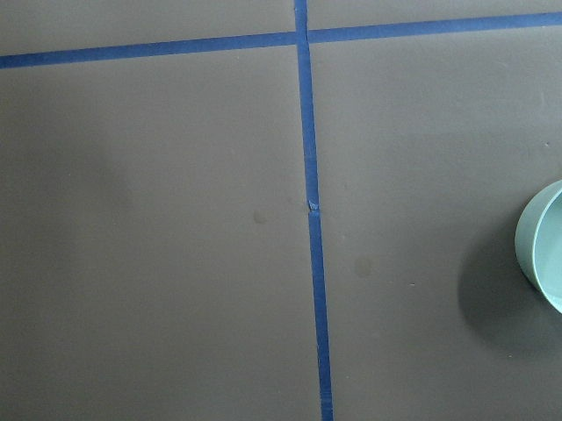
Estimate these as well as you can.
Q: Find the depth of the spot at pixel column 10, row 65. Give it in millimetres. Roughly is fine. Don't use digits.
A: three hundred eighteen millimetres
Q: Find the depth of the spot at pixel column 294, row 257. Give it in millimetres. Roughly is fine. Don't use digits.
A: three hundred thirty-one millimetres
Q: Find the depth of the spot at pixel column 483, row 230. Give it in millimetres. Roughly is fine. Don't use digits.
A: three hundred twenty-eight millimetres
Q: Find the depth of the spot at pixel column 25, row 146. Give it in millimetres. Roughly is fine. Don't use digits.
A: three hundred twenty-four millimetres
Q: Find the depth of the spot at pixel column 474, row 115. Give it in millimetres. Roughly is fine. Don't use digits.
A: three hundred nineteen millimetres
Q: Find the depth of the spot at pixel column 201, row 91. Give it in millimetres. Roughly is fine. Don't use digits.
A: three hundred nineteen millimetres
